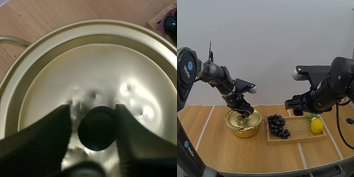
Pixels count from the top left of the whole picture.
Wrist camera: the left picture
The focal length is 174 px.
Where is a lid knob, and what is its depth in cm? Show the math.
Location: (96, 128)
Opposite edges: (96, 106), (96, 150)
Apparent size = 150 − 106 = 44 px
Real size ≈ 2.8 cm
Depth = focal length × real size / apparent size = 174 × 2.8 / 44 = 11.1 cm
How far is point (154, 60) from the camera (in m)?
0.143
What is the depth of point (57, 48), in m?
0.143
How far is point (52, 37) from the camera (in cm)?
14.2
